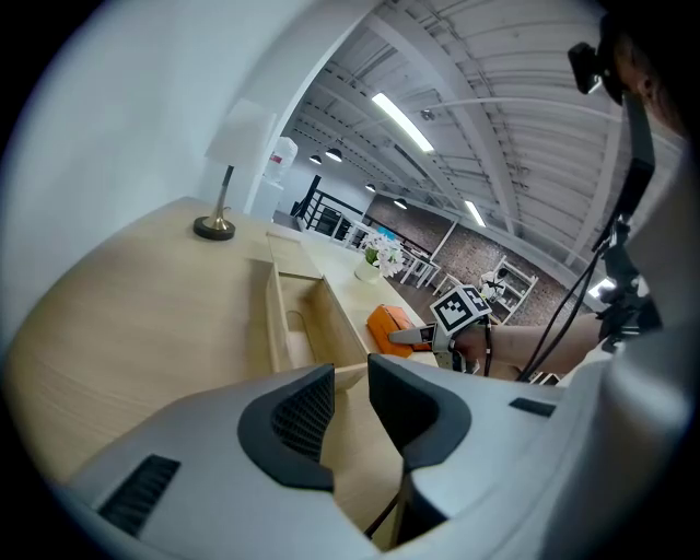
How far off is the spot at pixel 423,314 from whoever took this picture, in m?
2.928 metres
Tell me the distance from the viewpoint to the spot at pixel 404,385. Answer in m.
0.072 metres
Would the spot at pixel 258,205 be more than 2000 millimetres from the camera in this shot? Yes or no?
no
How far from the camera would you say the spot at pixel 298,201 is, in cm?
492.3 centimetres
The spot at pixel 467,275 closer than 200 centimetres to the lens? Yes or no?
no
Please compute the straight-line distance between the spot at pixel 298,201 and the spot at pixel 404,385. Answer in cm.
573.3 centimetres
